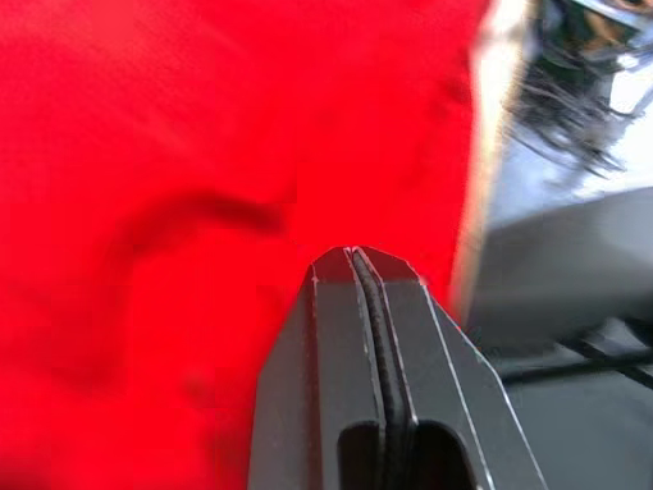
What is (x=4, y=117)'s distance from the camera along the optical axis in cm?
10.0

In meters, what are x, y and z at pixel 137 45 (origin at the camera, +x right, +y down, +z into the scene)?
(-0.046, -0.048, 0.117)

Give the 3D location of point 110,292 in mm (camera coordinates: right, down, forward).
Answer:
(-38, 8, 87)

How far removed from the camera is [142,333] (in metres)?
0.086

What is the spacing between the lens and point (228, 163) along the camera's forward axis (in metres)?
0.106

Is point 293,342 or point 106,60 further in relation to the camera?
point 106,60

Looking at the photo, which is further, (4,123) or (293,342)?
(4,123)

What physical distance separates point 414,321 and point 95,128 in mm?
77

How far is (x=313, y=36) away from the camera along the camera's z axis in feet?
0.432

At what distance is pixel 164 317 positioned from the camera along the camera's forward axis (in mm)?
89

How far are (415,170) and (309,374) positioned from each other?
66mm

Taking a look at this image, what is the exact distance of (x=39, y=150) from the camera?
0.097 meters

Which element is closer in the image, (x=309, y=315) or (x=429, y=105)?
(x=309, y=315)

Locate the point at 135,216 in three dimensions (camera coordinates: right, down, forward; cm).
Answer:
(-3.7, -0.5, 9.5)

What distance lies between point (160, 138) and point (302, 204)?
1.32 inches

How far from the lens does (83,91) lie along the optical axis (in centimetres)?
10.7

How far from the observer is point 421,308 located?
72mm

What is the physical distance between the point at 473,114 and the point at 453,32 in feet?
0.092

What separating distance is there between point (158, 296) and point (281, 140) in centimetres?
4.5

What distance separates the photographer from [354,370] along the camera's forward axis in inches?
2.49
